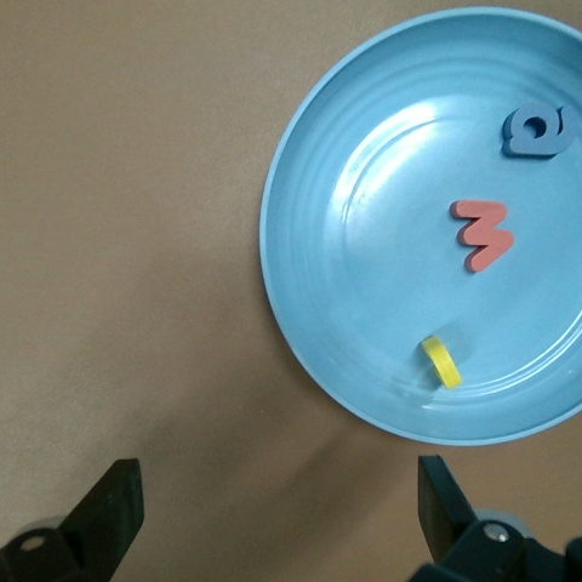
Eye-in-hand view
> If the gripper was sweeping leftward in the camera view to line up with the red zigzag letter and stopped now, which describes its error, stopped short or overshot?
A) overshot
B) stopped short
A
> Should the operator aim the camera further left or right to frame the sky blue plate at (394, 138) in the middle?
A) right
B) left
A
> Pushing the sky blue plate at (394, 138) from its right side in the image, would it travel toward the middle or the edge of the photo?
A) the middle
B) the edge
A
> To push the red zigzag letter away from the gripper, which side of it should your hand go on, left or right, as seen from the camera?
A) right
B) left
B
